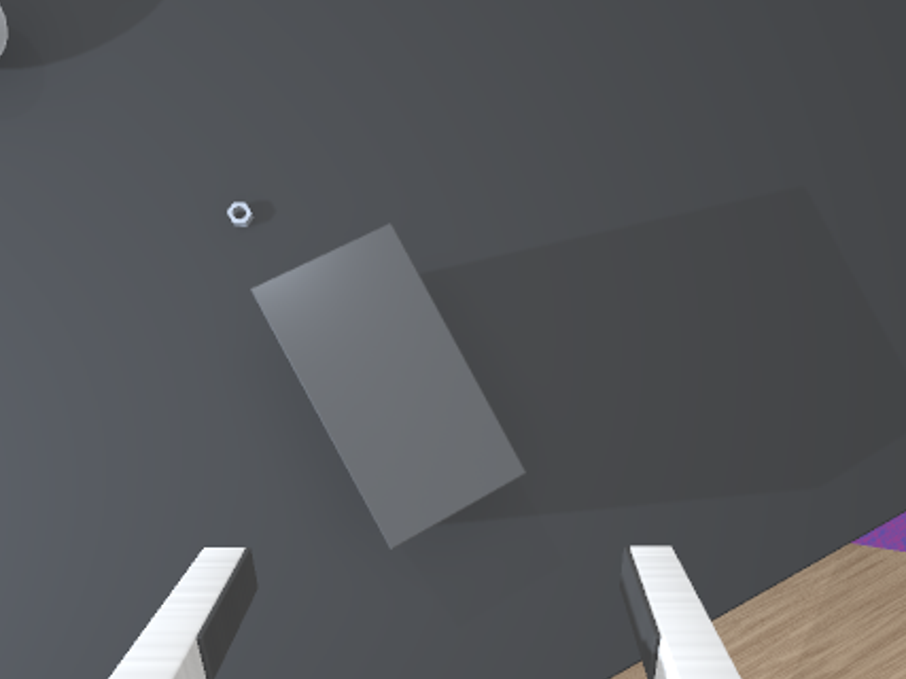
wrist image vertical delta from the tool axis to the nut:
4.9 centimetres up.
the block at (389,382) left-right offset from the jaws:
2.4 centimetres to the left.
the spot at pixel (245,652) fingertip range:
18.8 centimetres.
tool tip to the spot at pixel (136,508) along axis:
12.5 centimetres.
